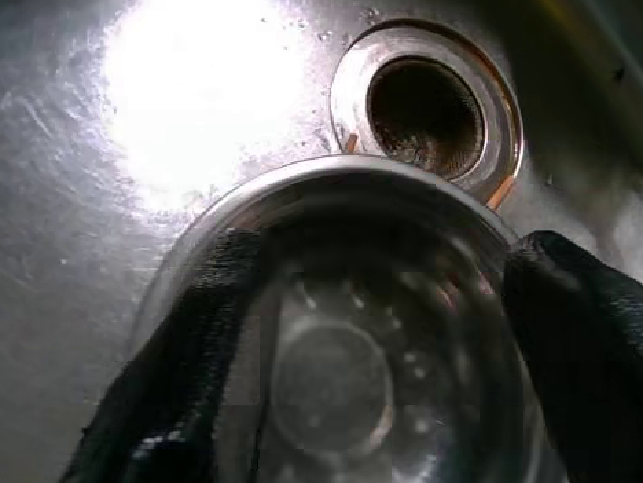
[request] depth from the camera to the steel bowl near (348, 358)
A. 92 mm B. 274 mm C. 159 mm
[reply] C
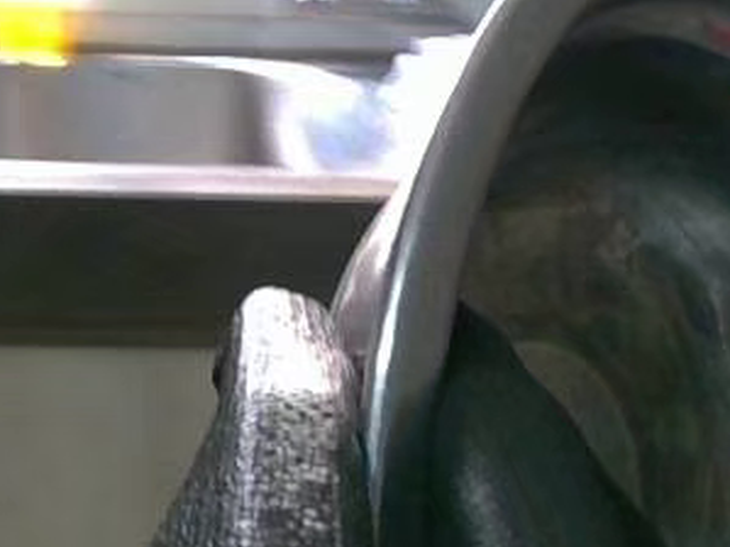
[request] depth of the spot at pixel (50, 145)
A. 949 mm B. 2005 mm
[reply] A
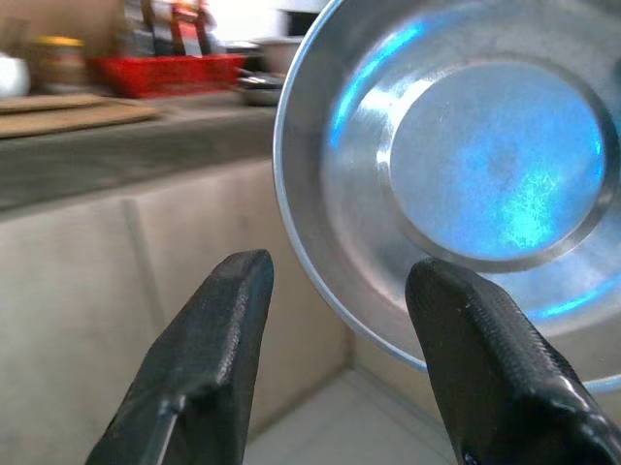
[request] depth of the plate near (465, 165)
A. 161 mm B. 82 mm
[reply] A
